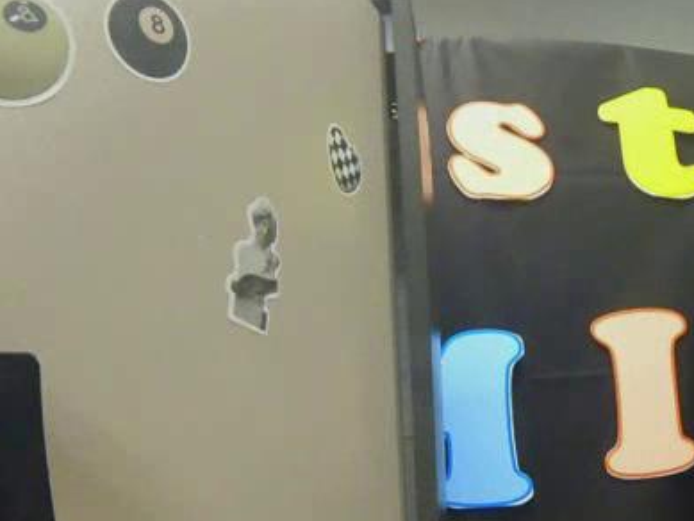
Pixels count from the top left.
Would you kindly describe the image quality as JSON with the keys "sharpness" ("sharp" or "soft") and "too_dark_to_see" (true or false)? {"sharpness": "soft", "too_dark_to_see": false}
Judge whether the surface at (596, 250) lies more than 20 in away from the camera. Return a boolean. true
Which is closer to where the photo was taken from, the door @ (111, 391) or the surface at (511, 191)? the door @ (111, 391)
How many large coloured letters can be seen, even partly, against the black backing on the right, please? Four letters
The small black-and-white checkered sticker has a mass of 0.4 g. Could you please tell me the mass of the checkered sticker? The checkered sticker has a mass of 0.4 g.
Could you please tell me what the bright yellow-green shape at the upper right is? A letter t
